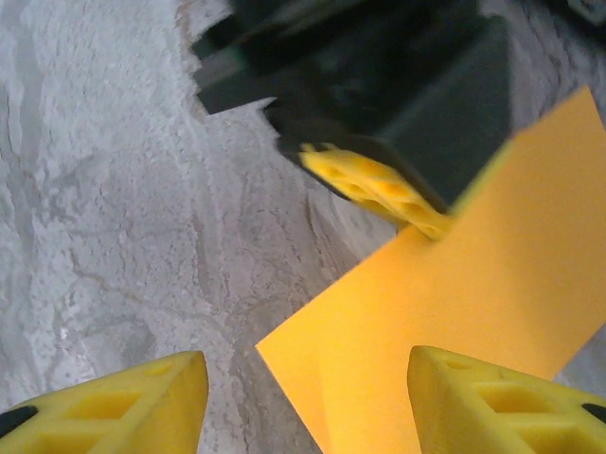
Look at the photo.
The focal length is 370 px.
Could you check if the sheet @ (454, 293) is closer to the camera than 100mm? no
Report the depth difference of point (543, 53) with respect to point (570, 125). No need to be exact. 73mm
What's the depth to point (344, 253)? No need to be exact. 184mm
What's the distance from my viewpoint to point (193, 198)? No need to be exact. 193mm
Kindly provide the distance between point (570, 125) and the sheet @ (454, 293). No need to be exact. 105mm
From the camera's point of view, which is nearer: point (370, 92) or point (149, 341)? point (370, 92)
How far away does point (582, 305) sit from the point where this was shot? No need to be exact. 168mm
